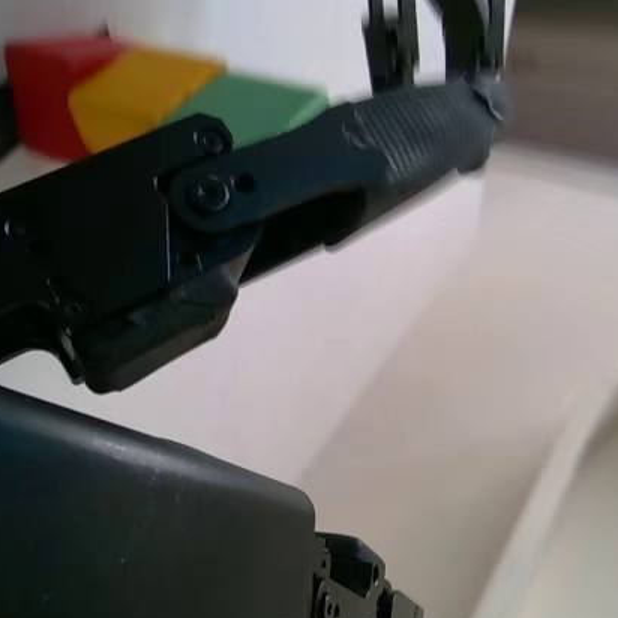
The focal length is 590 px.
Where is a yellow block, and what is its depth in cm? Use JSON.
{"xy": [128, 99], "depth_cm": 23.0}
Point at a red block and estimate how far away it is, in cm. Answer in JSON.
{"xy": [45, 69], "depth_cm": 25.1}
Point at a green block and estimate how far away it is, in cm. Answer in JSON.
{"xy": [258, 108], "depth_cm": 22.2}
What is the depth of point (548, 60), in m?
1.638
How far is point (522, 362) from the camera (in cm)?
89.2
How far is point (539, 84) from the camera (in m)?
1.648
